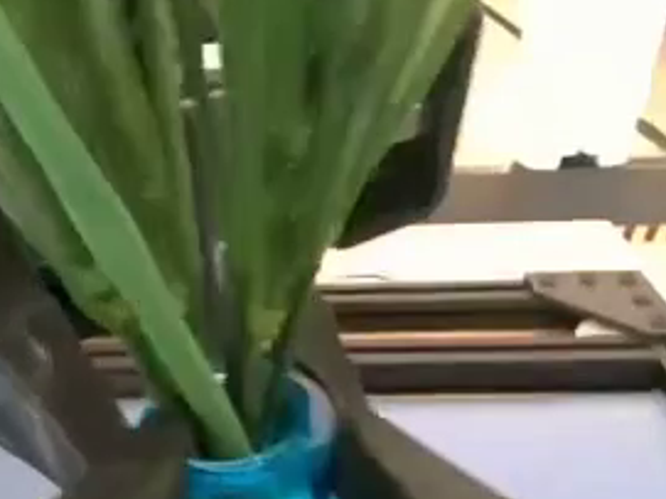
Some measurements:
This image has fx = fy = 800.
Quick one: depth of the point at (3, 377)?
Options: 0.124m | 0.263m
0.124m
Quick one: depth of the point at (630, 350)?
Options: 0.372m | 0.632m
0.372m
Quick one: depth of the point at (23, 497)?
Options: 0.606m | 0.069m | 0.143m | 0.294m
0.294m
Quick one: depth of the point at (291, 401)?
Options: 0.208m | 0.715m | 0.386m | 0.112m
0.112m
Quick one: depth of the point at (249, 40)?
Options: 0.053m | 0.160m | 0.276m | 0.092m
0.092m
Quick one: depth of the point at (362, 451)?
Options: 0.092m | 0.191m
0.092m
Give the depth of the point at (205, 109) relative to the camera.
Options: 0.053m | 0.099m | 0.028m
0.099m
